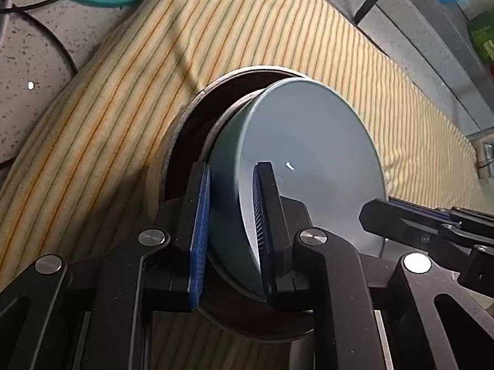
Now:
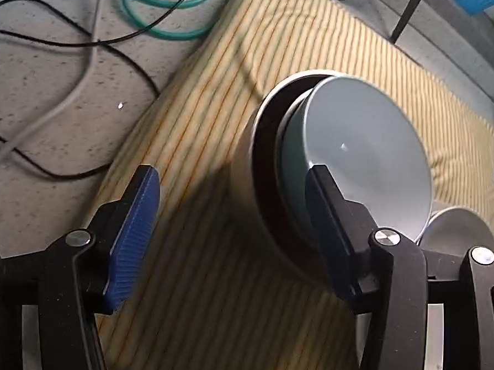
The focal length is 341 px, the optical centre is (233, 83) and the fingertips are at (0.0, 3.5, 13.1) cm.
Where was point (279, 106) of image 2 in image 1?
[219, 101]
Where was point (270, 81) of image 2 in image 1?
[208, 65]
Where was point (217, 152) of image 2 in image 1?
[136, 150]
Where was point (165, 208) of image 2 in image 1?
[73, 217]
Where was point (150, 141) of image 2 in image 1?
[58, 134]
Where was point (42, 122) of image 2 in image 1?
out of view
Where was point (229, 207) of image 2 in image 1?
[145, 219]
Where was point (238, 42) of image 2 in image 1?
[174, 15]
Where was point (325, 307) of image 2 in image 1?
[256, 329]
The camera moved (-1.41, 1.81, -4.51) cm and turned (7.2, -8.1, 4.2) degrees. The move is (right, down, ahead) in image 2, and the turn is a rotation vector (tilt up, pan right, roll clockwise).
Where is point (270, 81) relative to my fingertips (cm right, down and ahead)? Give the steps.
In image 1: (208, 65)
Lens distortion: small
With the camera's turn undone = (208, 65) rotated by (-7.2, 8.1, -4.2) degrees = (257, 108)
Disparity in y = 108 − 81 = 27 px
Pixels from centre = 108 − 83 = 25 px
Depth = (focal length × move down − pixels from centre × move ahead) ÷ disparity = (341 × 1.81 − 25 × (-4.51)) ÷ 27 = (617.21 − (-112.75)) ÷ 27 = 729.96 ÷ 27 = 27.0 cm
Right of the camera = (x − centre x) × depth ÷ focal length = (270 − 233) × 27.0 ÷ 341 = 2.9 cm
Down from the camera = (y − centre y) × depth ÷ focal length = (81 − 83) × 27.0 ÷ 341 = -0.2 cm
From the fingertips = (right, down, depth) − fingertips = (2.9, -0.2, 27.0) − (0.0, 3.5, 13.1) = (2.9, -3.7, 13.9) cm
If I closed now, would that point be between the fingertips? no
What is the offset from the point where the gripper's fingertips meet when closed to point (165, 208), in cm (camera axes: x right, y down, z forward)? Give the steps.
In image 1: (73, 217)
Lens distortion: too large to triangulate
Depth by eye ≈ 19.6 cm
Right of the camera ≈ -4.2 cm
Down from the camera ≈ 7.7 cm
From the fingertips = (right, down, depth) − fingertips = (-4.2, 7.7, 19.6) − (0.0, 3.5, 13.1) = (-4.2, 4.2, 6.5) cm
If I closed now, would that point be between the fingertips? no
